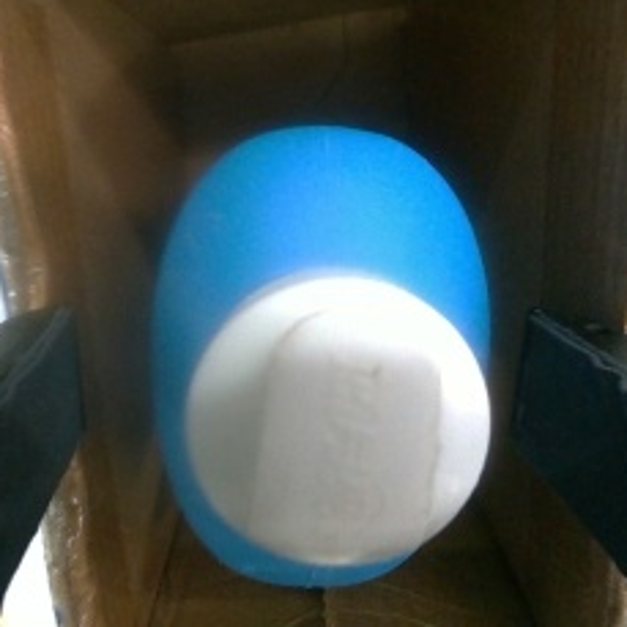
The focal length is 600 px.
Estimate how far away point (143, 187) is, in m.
0.171
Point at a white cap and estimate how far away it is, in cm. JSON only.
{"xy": [338, 409], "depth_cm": 5.8}
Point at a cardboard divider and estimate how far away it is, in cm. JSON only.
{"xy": [130, 69], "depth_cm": 16.5}
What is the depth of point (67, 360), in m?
0.086
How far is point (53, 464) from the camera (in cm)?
8.1
